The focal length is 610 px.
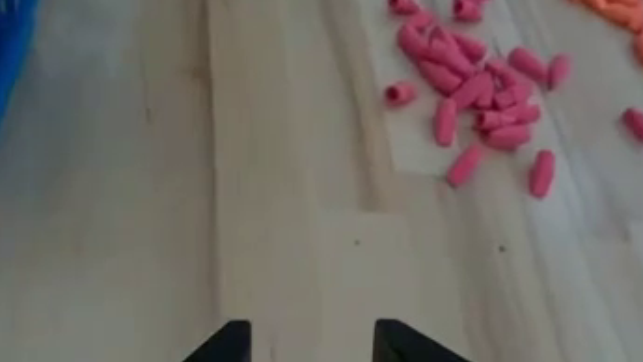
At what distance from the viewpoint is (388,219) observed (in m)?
0.295

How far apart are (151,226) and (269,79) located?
110 millimetres

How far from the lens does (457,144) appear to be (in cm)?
34.0

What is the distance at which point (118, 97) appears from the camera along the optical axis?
11.08 inches

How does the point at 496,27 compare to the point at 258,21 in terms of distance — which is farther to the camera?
the point at 496,27

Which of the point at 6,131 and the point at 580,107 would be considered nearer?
the point at 6,131

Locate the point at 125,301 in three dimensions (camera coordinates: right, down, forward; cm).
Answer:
(-7.7, 4.7, 22.8)

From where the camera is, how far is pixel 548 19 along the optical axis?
0.439 m

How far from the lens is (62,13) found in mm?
299

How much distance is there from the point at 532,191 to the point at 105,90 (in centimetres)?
22.7

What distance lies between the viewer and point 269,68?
0.325 m

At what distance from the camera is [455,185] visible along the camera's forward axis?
0.321 metres

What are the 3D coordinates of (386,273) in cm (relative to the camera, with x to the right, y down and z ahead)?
(2.9, 4.2, 27.8)

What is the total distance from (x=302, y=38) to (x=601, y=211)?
7.51 inches

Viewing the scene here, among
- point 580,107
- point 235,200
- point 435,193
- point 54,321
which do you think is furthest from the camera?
point 580,107

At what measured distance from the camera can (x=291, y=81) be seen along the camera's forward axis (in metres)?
0.325

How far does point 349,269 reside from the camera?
27.2 cm

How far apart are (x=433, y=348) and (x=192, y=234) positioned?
0.581 feet

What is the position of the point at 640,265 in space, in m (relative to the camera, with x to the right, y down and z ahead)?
(0.169, 0.046, 0.336)

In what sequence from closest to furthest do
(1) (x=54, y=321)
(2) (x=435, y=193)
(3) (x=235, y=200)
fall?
1. (1) (x=54, y=321)
2. (3) (x=235, y=200)
3. (2) (x=435, y=193)

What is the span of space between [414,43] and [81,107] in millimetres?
193

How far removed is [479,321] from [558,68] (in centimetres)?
19.3
